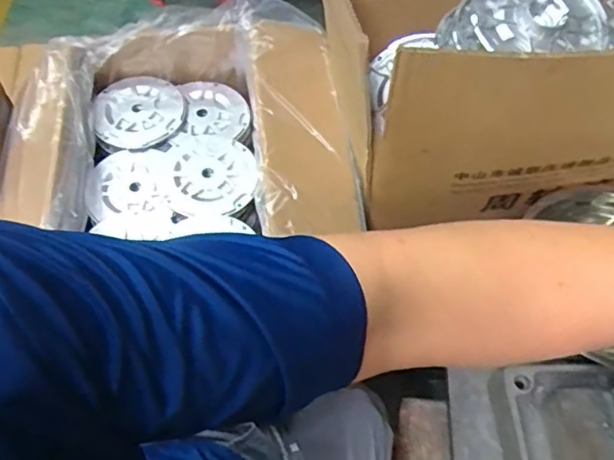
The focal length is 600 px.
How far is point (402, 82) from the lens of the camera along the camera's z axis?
0.58m

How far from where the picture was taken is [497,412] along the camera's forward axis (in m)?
0.69

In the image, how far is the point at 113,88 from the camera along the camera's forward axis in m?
0.87

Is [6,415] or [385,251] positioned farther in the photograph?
[385,251]

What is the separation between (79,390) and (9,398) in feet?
0.09

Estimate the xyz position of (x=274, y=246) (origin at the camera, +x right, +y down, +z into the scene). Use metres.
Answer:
(-0.017, 0.008, 0.308)

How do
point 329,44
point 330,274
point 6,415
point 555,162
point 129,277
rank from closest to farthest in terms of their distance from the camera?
1. point 6,415
2. point 129,277
3. point 330,274
4. point 555,162
5. point 329,44

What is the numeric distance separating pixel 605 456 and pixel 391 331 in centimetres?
40.1

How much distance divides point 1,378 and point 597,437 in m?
0.59

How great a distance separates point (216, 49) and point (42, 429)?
0.73 metres

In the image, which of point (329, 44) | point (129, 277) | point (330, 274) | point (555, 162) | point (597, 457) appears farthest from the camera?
point (329, 44)

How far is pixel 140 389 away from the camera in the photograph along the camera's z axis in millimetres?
243

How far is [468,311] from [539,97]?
1.157ft

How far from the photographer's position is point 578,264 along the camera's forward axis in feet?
1.05

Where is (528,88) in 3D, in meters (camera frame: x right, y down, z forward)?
(0.210, -0.135, 0.585)

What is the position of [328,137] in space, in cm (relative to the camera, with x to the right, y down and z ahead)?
(3.0, -13.2, 85.7)

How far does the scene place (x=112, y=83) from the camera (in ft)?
2.84

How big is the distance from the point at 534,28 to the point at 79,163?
0.55 metres

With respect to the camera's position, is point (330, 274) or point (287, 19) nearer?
point (330, 274)

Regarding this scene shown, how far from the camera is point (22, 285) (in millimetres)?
215

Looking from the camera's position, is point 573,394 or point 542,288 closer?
point 542,288

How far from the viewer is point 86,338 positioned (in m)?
0.23

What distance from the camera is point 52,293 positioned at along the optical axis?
8.70 inches
